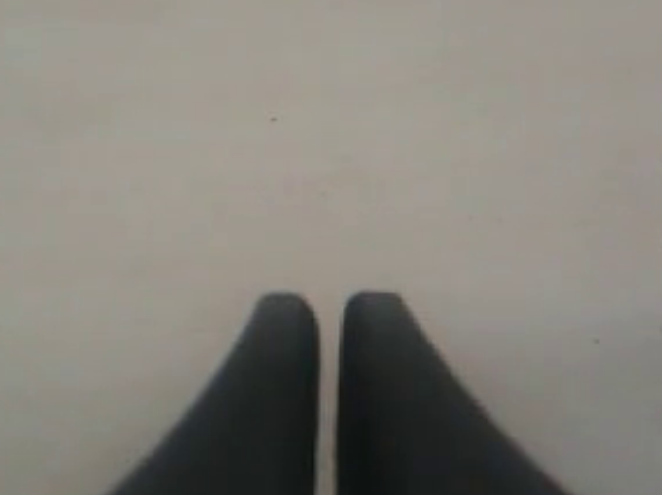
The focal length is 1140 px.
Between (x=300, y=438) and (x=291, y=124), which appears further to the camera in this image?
(x=291, y=124)

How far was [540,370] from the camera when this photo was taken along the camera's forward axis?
38.2 cm

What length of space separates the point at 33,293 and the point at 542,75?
251mm

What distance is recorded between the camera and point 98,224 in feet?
1.485

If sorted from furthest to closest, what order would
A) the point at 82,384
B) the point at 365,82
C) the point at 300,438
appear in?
the point at 365,82 > the point at 82,384 > the point at 300,438

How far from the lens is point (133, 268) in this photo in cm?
43.0

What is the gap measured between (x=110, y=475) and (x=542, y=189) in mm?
204

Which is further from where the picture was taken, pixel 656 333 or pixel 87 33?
pixel 87 33

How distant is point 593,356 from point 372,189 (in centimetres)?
12.0

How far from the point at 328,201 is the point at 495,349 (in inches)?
4.07

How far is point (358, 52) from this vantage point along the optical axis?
551 mm

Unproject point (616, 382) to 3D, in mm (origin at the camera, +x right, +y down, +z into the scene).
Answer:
(92, 43, 375)

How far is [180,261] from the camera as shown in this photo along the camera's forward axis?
433 millimetres

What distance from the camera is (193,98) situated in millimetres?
524

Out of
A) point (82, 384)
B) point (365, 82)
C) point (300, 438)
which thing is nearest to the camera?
point (300, 438)

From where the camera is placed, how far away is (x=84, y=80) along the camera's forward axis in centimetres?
54.1

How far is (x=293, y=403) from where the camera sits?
9.4cm

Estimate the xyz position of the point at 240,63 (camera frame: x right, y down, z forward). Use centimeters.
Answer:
(-4.4, -8.9, 54.7)

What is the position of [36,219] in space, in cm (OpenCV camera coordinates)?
(-11.7, -1.1, 45.7)

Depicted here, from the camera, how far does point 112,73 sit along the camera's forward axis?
54.4 centimetres

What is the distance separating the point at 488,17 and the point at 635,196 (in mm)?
161

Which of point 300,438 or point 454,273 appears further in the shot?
point 454,273

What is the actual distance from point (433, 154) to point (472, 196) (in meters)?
0.033
